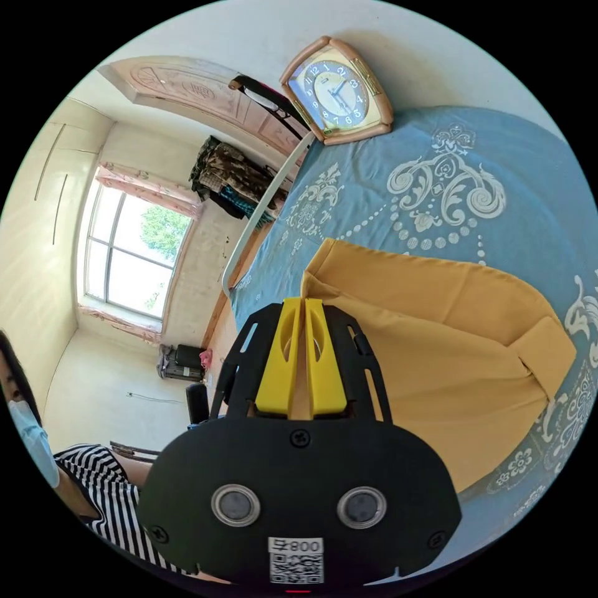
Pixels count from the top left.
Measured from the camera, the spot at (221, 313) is 11.7 feet away.
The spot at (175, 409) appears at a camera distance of 8.8 feet.
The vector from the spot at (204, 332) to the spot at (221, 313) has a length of 2.3 feet.
